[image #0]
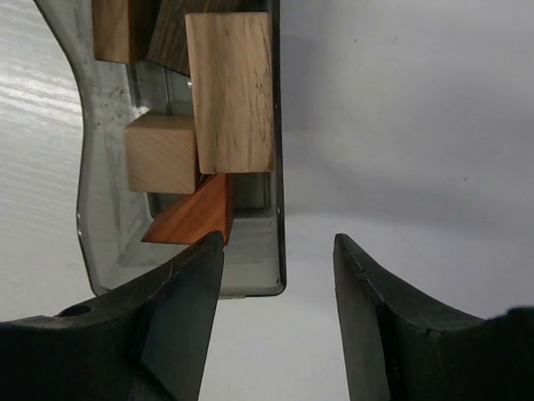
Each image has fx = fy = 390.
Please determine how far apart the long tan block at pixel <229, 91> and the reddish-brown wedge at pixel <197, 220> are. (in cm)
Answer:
6.6 centimeters
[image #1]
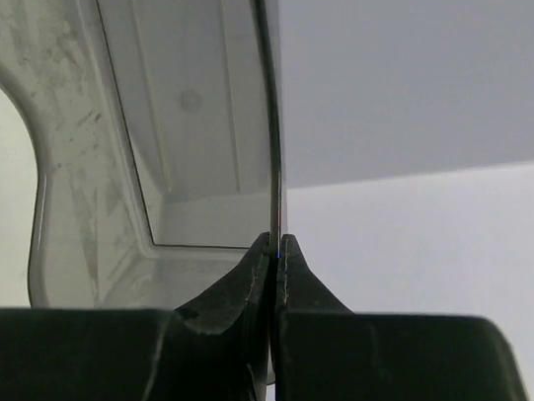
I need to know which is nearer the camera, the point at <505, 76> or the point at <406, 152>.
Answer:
The point at <505, 76>
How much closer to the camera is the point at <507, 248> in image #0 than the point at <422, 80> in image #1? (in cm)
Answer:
33.2 centimeters
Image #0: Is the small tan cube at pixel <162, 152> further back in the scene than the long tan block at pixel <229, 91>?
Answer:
Yes
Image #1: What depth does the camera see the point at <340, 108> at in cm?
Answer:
59.8 centimeters
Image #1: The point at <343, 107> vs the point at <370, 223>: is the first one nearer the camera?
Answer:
Yes
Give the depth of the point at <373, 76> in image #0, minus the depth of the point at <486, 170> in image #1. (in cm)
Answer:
-51.0 centimeters
